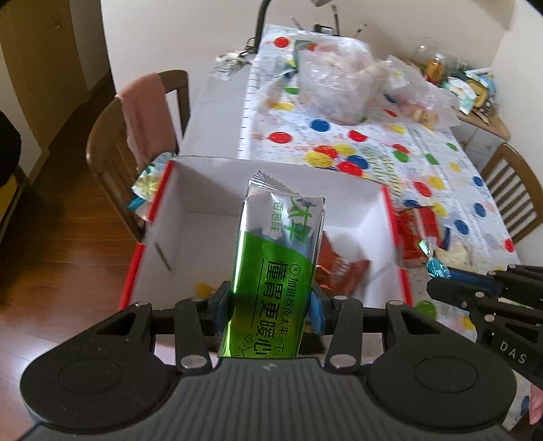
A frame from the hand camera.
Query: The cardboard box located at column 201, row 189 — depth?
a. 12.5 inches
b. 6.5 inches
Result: a
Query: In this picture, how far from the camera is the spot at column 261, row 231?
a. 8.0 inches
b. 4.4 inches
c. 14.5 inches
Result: b
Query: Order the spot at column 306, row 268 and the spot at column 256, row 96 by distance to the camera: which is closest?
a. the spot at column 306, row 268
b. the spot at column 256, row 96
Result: a
